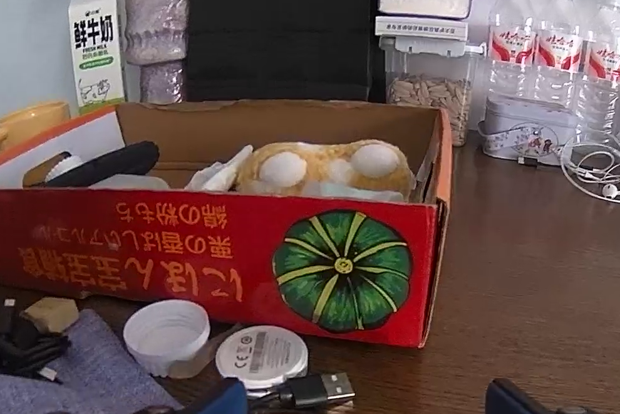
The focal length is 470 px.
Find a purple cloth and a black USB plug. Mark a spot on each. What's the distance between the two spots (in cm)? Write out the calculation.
Purple cloth: at (104, 387), depth ≈ 17.4 cm
Black USB plug: at (313, 390), depth ≈ 18.5 cm
Difference in the image plane ≈ 9.2 cm
Depth difference = 18.5 − 17.4 = 1.1 cm
Total distance = √(difference in the image plane² + depth difference²) = √(9.2² + 1.1²) = 9.3 cm
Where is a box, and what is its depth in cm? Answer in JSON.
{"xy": [139, 245], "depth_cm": 20.4}
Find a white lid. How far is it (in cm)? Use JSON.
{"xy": [258, 355], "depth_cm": 19.8}
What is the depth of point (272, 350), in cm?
20.2
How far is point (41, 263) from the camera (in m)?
0.22
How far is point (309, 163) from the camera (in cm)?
24.8
